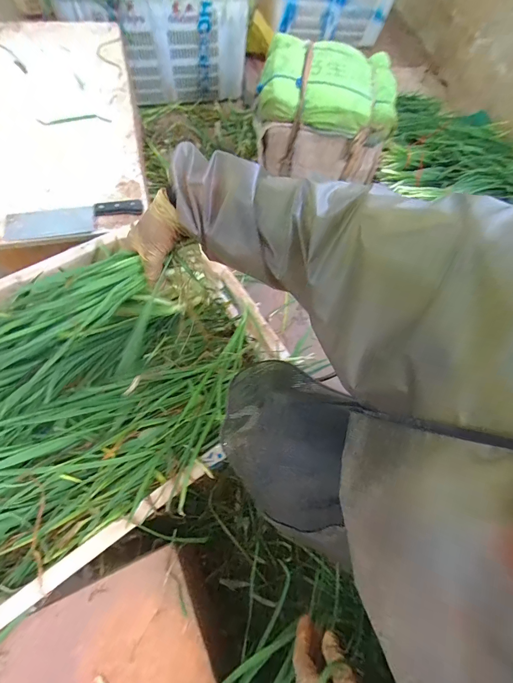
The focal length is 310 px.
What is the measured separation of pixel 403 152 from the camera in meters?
1.077

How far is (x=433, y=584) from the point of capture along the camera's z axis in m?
0.239

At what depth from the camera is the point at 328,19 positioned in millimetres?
1210

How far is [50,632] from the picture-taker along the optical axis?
1.329 ft

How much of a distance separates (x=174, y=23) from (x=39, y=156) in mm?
677

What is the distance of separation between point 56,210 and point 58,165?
0.161m

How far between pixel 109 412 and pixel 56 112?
0.768 m

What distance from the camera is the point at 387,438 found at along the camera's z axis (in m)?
0.260

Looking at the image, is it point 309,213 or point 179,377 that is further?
point 179,377

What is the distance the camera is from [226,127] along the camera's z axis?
1.172 m

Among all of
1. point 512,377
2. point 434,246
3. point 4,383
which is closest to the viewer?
point 512,377

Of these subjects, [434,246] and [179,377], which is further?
[179,377]

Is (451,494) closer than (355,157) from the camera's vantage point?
Yes

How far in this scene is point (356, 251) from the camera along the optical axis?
289mm

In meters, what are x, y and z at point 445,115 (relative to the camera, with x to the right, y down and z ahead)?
(0.871, -1.041, 1.407)

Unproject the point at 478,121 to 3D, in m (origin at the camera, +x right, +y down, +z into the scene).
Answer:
(0.932, -0.926, 1.283)

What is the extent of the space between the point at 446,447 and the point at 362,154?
3.166 feet

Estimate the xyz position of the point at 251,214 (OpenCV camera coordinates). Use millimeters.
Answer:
(-6, -140, 336)

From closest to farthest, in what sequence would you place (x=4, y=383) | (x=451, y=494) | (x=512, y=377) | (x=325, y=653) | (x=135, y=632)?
(x=512, y=377) < (x=451, y=494) < (x=325, y=653) < (x=135, y=632) < (x=4, y=383)

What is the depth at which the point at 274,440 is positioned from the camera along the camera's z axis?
1.275 feet

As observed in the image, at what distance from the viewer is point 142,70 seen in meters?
1.103

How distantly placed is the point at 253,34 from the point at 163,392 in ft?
4.652

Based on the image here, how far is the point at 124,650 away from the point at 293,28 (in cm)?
207.7
